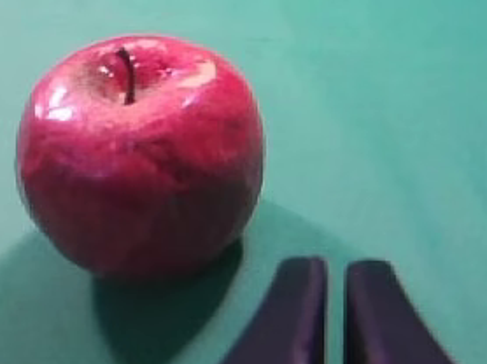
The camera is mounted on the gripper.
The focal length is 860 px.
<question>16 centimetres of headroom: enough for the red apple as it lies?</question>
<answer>yes</answer>
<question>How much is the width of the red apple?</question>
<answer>7.6 centimetres</answer>
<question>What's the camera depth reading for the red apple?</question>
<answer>25.0 centimetres</answer>
